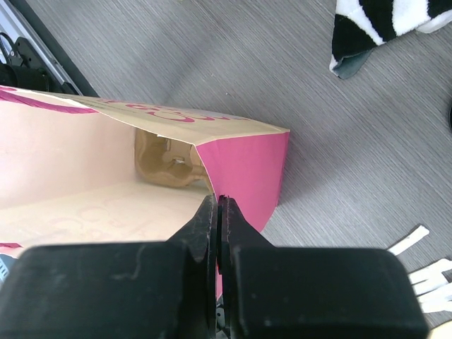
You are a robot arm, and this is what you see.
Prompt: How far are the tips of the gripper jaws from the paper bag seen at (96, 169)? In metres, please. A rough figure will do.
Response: About 0.23 metres

